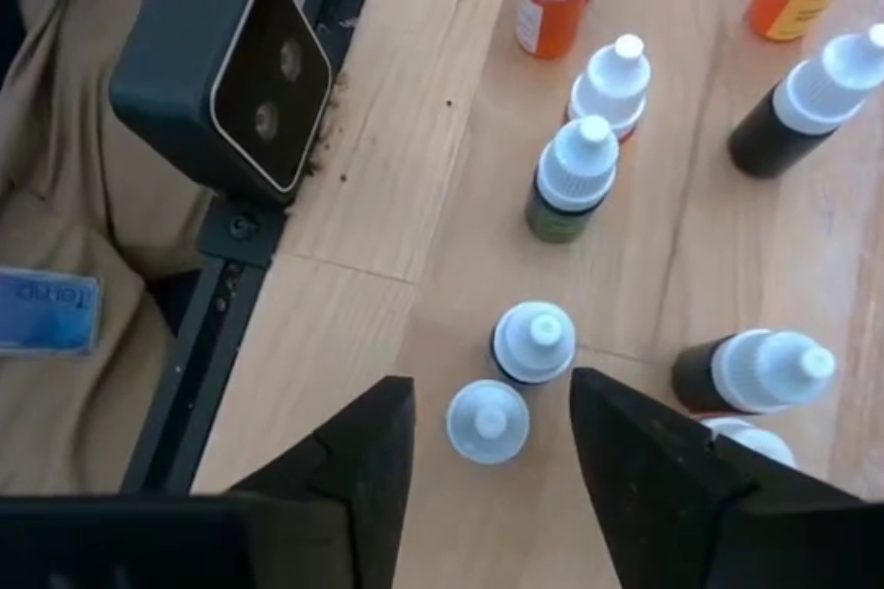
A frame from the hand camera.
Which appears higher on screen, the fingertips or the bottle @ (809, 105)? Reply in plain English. The bottle @ (809, 105) is higher in the frame.
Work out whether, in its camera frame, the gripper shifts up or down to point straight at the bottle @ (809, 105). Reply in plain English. For pointing at the bottle @ (809, 105), the required shift in the wrist image is up.
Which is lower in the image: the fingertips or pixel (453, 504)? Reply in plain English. Pixel (453, 504) is lower in the image.
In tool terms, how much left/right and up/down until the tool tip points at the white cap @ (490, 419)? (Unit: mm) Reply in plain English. The lateral and vertical move bringing the gripper in line with the white cap @ (490, 419) is 1 millimetre to the left and 5 millimetres down.
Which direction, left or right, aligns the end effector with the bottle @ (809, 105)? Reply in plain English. To line up with the bottle @ (809, 105), the gripper must shift right.
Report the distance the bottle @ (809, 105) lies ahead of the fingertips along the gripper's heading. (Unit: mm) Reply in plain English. Along the tool axis, the bottle @ (809, 105) sits beyond the tool tip by 37 millimetres.
